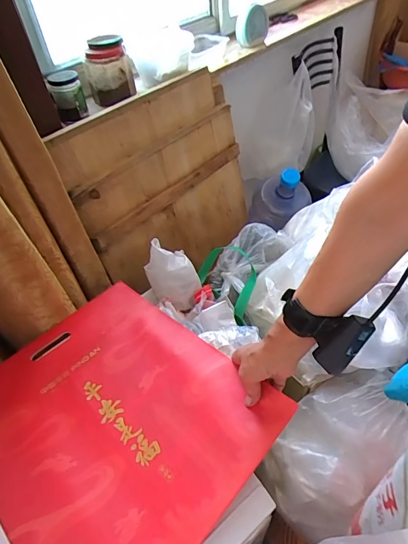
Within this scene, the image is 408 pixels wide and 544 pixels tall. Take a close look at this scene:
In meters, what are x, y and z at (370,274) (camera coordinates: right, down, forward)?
(0.167, 0.003, 0.359)

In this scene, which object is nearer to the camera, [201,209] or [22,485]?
[22,485]

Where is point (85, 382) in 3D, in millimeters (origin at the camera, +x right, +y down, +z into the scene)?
(-198, 185, 598)

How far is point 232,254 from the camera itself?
2.850ft

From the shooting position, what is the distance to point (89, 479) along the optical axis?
19.40 inches

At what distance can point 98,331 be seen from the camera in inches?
26.46

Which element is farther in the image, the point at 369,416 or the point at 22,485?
the point at 369,416

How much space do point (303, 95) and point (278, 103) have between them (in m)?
0.120

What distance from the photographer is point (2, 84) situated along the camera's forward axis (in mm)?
529

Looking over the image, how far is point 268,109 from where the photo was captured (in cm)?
119.7

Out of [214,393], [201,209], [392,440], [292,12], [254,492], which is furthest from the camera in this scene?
[292,12]

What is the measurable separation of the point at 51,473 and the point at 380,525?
1.410 ft

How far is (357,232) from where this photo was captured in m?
0.323

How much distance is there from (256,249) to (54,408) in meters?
0.541

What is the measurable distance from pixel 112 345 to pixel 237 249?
374 millimetres

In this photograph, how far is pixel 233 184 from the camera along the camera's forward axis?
1.120 metres

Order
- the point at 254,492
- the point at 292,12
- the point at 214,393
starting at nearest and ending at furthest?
the point at 254,492, the point at 214,393, the point at 292,12

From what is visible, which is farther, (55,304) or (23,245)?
(55,304)

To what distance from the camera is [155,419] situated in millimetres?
543

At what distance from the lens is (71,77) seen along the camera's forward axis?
2.475 ft

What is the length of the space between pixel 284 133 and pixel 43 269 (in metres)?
1.003

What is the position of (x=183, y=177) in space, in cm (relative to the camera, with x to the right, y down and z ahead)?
(-5.6, -25.5, 95.7)

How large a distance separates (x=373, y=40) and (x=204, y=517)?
192.3cm
